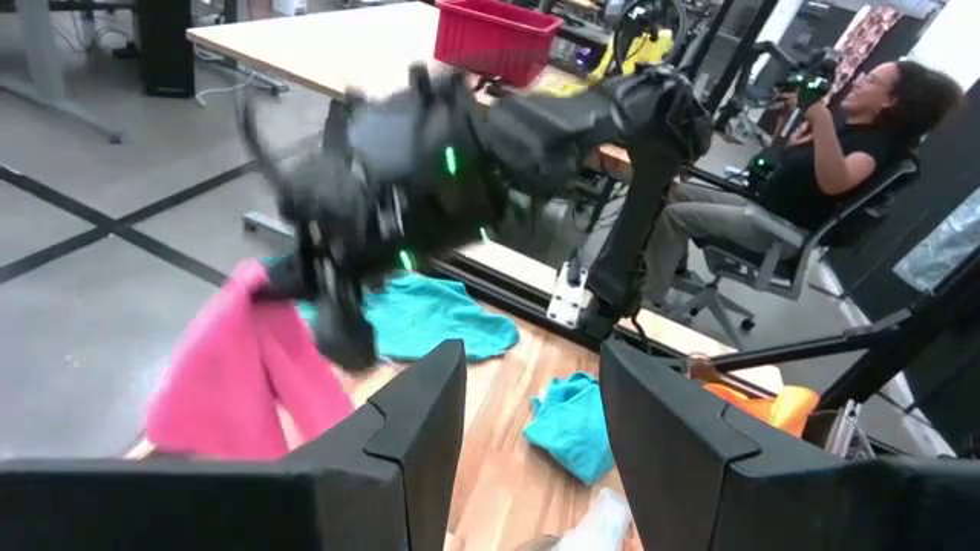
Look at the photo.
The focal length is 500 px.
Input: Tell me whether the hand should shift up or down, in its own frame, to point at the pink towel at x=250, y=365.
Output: down
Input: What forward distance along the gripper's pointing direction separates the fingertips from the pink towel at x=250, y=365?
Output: approximately 24.2 centimetres
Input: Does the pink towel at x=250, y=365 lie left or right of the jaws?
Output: left
